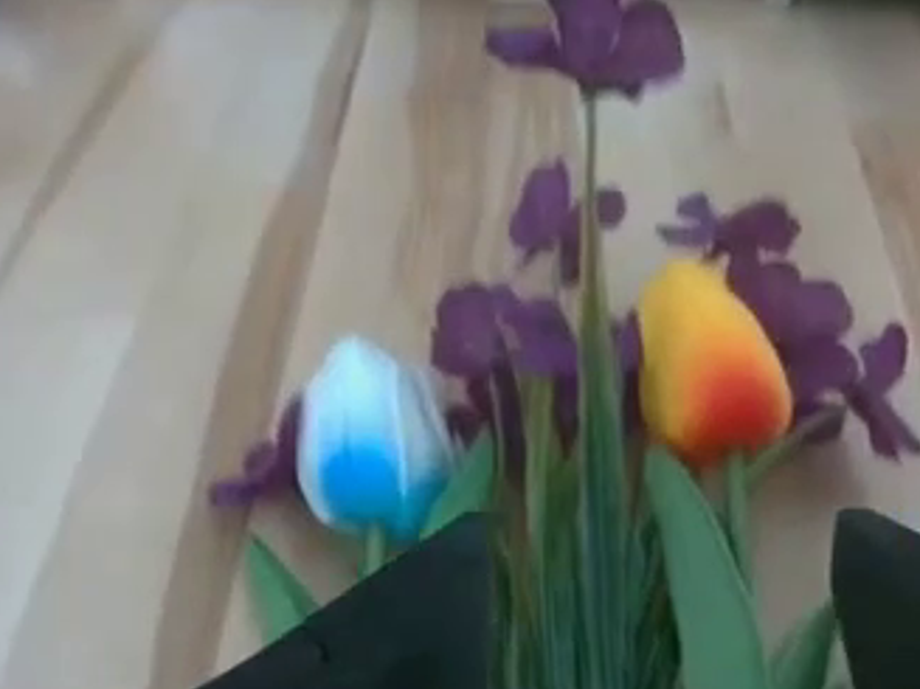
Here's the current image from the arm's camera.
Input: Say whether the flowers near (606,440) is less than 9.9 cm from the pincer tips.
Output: Yes.
